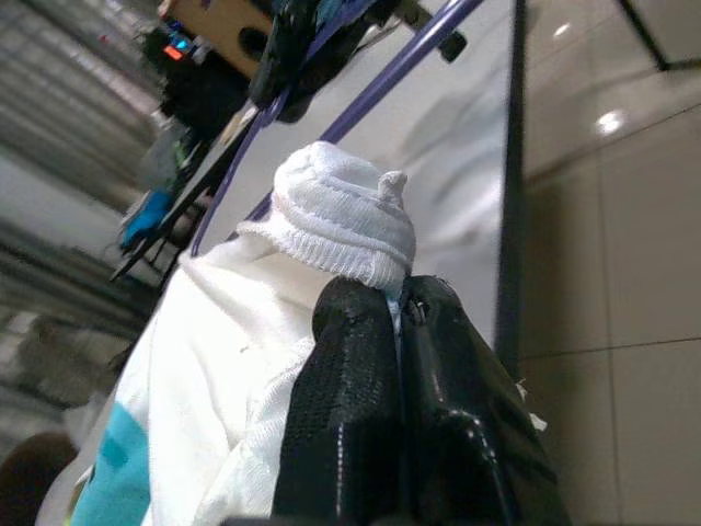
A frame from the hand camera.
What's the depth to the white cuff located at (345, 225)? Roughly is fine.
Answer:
About 0.09m.
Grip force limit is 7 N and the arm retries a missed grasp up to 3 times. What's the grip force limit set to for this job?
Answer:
The grip force limit is 7 N.
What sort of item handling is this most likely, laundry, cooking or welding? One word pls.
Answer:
Laundry
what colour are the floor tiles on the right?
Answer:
The floor tiles are beige-grey.
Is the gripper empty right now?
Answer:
No, the gripper's black jaws are pinching white fabric.
